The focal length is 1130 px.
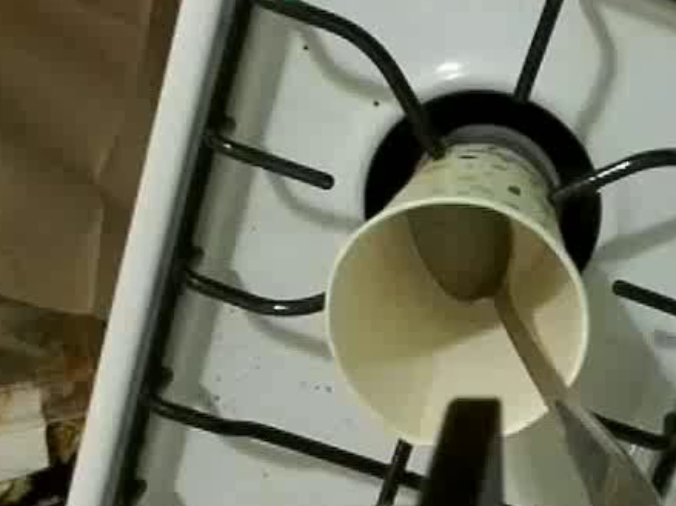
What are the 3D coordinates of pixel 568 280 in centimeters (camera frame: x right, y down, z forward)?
(7.3, 0.9, 35.6)

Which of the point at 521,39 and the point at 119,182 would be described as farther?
the point at 119,182

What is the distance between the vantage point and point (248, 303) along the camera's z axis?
0.51 metres

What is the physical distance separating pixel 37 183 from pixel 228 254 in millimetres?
199

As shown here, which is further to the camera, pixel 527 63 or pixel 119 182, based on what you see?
pixel 119 182

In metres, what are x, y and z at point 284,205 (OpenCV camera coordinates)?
(-0.021, -0.020, 0.501)

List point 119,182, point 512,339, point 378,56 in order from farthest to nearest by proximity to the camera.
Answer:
point 119,182 → point 378,56 → point 512,339

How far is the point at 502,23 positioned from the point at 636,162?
8.0 centimetres

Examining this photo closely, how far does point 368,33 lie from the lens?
0.45 metres

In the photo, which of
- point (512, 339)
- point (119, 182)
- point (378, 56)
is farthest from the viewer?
point (119, 182)

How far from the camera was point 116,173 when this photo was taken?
2.281 ft

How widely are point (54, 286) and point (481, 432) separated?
0.52 m

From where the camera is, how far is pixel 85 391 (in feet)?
2.54

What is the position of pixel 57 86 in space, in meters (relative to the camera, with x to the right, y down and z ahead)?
(-0.157, -0.095, 0.718)

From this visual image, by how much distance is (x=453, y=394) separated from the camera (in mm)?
399

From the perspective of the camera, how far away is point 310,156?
49.3cm

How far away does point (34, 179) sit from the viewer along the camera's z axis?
67.0 centimetres

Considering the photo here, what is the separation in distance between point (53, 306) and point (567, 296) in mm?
346

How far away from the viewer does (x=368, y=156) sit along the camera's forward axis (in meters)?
0.49

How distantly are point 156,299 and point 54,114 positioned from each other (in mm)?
234

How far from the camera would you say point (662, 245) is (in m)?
0.46

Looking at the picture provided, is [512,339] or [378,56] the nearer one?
[512,339]

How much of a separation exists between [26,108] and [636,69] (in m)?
0.38
